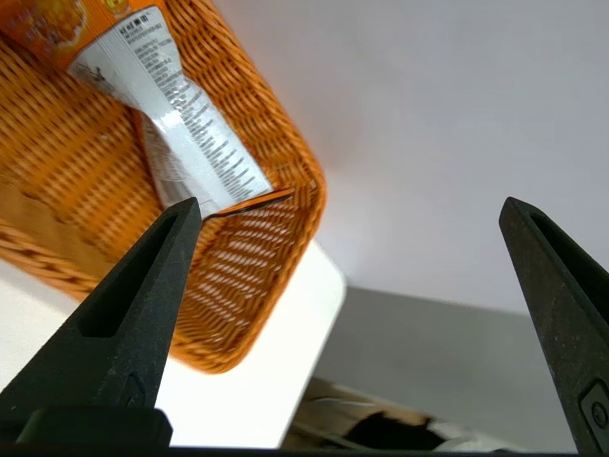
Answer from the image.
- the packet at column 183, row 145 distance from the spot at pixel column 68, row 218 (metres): 0.097
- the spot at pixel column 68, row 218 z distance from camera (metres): 0.287
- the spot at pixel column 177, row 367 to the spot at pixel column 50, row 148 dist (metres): 0.205
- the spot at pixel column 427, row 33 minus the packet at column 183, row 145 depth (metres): -0.036
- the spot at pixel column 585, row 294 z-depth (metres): 0.082
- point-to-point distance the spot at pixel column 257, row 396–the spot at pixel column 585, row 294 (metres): 0.402
